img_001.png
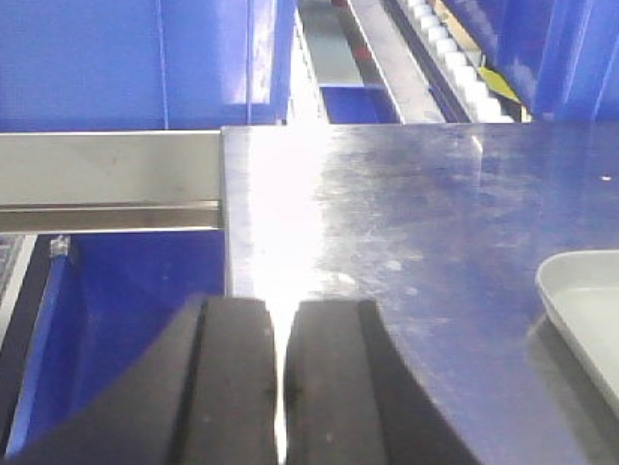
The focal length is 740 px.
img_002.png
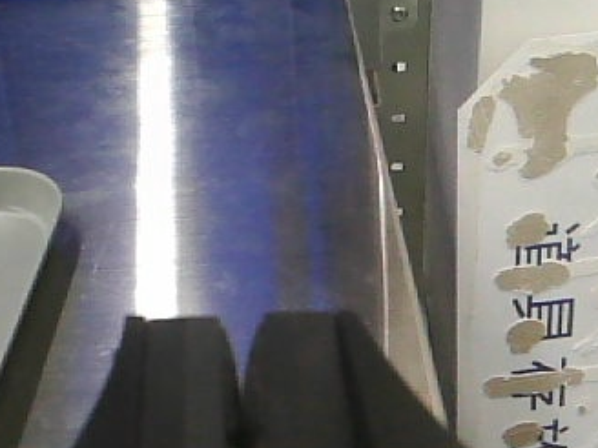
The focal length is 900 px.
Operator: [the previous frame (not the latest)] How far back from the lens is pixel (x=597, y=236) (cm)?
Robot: Around 44.5 centimetres.
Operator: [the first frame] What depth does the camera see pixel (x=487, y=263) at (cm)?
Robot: Roughly 41.9 centimetres.
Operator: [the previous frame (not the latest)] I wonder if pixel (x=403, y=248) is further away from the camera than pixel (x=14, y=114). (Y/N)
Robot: N.
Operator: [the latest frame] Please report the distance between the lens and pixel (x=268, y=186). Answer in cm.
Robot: Approximately 37.5 centimetres.
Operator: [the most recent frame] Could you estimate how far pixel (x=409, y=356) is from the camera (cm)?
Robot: The camera is 29.6 centimetres from pixel (x=409, y=356).
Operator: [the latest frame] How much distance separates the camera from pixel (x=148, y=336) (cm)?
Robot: 10.7 centimetres, roughly.
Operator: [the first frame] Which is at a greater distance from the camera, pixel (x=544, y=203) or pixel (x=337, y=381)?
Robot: Pixel (x=544, y=203) lies farther out.
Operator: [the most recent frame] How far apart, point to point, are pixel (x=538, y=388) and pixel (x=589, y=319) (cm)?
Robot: Estimated: 9.7 centimetres.
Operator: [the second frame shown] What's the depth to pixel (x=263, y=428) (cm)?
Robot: That's 9.3 centimetres.
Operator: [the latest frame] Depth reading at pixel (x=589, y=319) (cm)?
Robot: It's 96.2 centimetres away.
